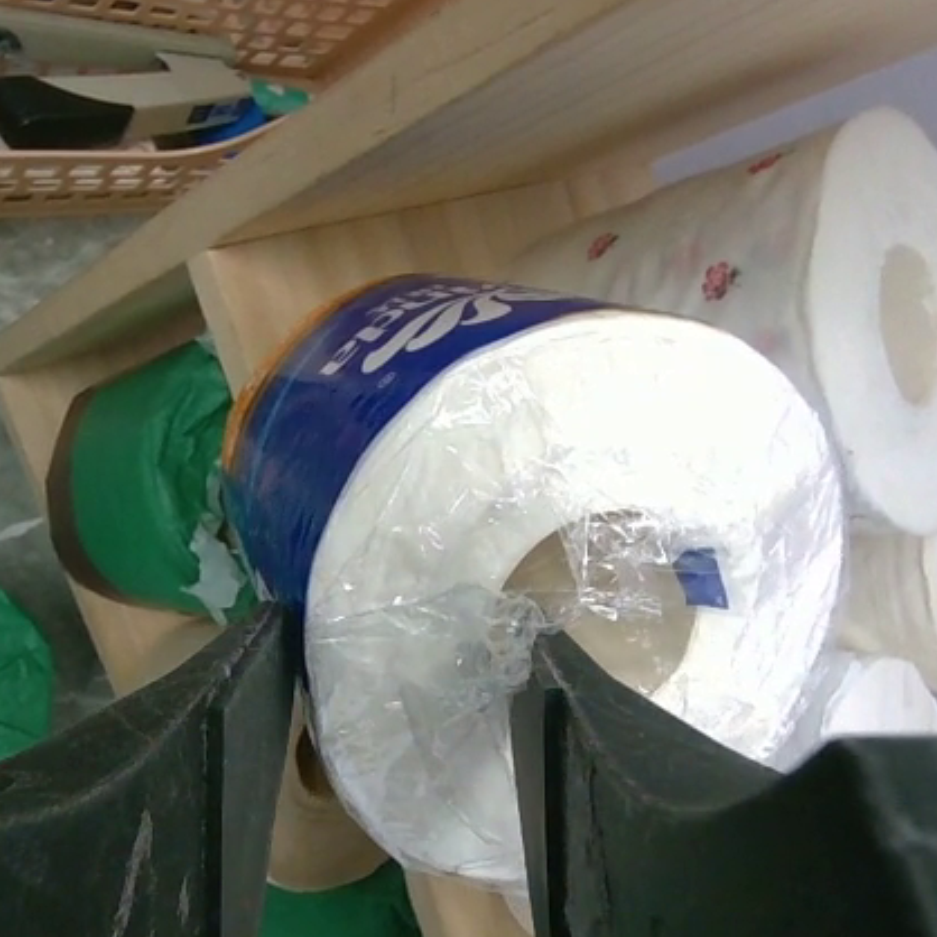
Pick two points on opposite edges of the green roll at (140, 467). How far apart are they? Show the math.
Physical size ≈ 9.5 cm
Endpoints: (129, 373), (158, 606)
Apparent size = √((158 - 129)² + (606 - 373)²) = 235 px
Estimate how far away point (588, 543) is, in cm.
13.6
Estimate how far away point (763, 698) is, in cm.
15.3
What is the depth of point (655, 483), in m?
0.14
